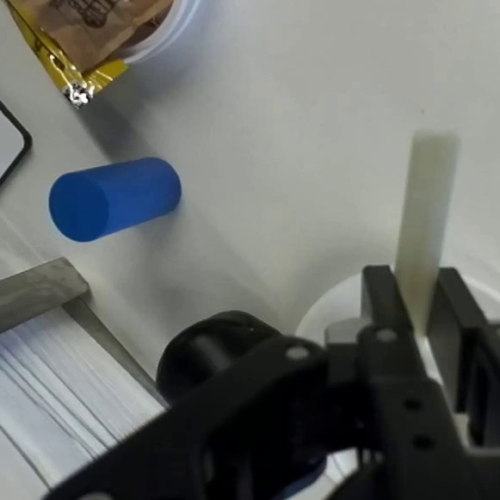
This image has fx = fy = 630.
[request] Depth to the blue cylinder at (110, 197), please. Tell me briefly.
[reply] Seen from the camera, the blue cylinder at (110, 197) lies at a depth of 10.3 in.
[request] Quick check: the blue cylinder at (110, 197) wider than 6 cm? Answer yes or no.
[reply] no
